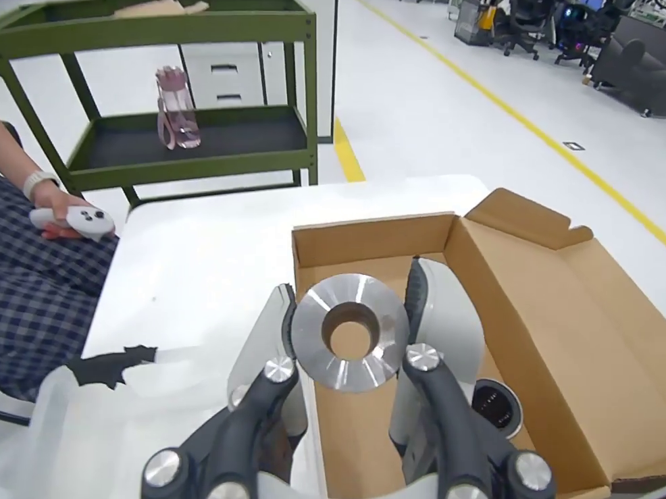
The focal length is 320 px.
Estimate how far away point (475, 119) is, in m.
2.341
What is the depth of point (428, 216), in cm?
40.9
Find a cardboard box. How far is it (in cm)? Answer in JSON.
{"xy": [621, 406], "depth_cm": 28.7}
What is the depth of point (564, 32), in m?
3.638
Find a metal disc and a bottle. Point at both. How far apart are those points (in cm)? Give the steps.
Metal disc: at (338, 300), depth ≈ 10.7 cm
Bottle: at (176, 119), depth ≈ 95.3 cm
Offset across the image ≈ 74.5 cm
Depth offset = 95.3 - 10.7 = 84.6 cm
Total distance = √(offset across the image² + depth offset²) = √(74.5² + 84.6²) = 112.7 cm
